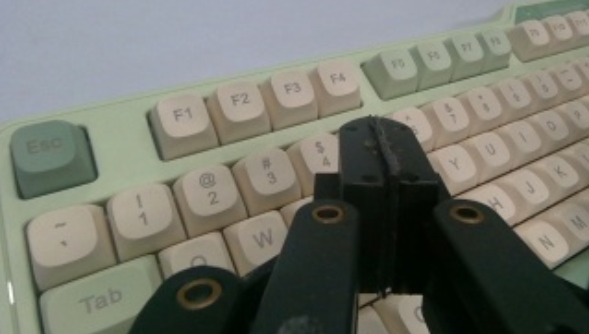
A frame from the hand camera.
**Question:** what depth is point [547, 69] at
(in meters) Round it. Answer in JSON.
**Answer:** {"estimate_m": 0.18}

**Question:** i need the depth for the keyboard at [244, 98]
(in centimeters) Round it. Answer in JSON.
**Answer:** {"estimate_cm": 13}

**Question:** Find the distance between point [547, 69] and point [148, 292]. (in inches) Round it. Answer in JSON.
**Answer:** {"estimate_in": 7}

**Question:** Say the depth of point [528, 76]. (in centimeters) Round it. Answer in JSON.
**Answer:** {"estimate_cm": 17}

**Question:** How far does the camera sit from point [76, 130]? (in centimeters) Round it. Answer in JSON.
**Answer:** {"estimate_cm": 12}

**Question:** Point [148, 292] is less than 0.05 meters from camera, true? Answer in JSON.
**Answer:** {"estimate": false}

